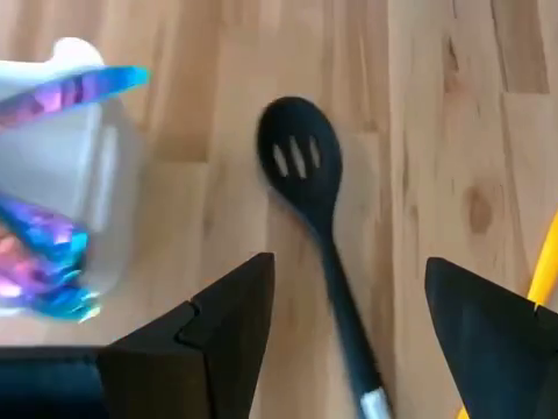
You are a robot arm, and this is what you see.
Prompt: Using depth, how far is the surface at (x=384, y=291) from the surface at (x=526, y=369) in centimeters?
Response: About 19.7 centimeters apart.

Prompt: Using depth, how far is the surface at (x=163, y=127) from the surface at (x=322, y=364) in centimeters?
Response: About 20.2 centimeters apart.

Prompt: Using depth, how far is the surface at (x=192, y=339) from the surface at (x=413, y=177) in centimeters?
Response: About 24.2 centimeters apart.

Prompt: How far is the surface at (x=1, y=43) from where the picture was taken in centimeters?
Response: I'd estimate 30.4 centimeters.

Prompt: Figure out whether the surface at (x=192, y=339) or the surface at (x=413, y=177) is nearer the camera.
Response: the surface at (x=192, y=339)

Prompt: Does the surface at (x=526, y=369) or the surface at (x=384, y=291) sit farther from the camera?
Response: My answer is the surface at (x=384, y=291).

